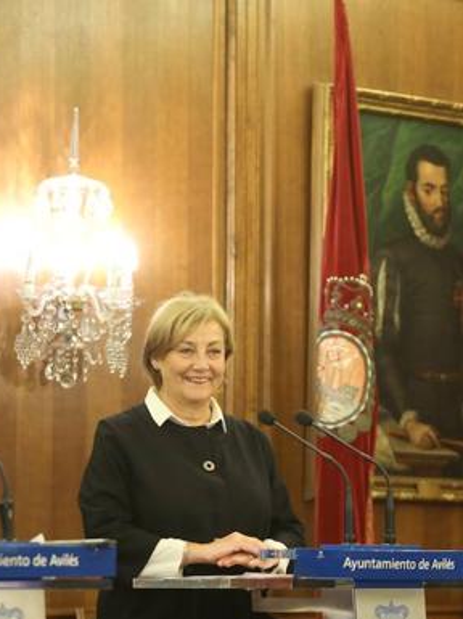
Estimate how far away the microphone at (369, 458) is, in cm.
448.8
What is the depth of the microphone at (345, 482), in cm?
453.7
